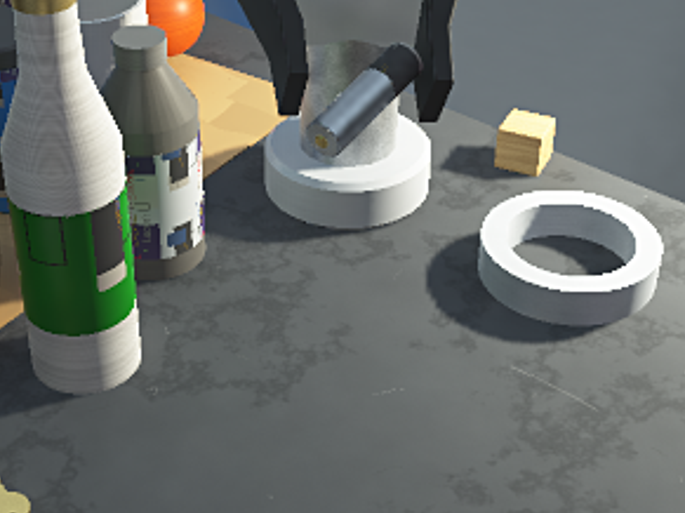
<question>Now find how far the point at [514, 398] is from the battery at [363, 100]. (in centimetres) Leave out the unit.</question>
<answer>30.6</answer>
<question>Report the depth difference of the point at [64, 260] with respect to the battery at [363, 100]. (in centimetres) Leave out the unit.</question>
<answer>20.7</answer>
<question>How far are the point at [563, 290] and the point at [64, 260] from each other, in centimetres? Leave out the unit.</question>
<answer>27.9</answer>
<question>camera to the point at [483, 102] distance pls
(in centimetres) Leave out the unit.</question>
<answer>260.8</answer>
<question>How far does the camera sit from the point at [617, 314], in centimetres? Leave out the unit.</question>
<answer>77.9</answer>
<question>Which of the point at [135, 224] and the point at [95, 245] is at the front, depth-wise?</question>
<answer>point at [95, 245]</answer>
